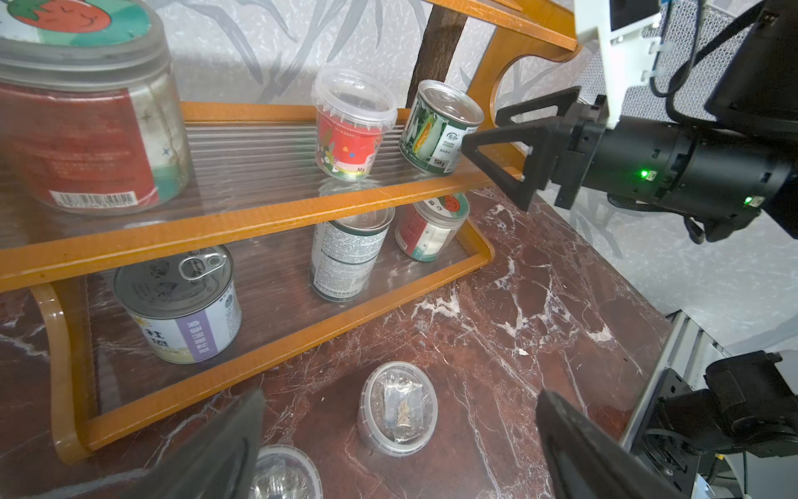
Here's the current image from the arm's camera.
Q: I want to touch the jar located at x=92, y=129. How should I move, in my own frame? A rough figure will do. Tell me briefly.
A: The jar located at x=92, y=129 is 6 inches left, 3 inches up and 3 inches forward.
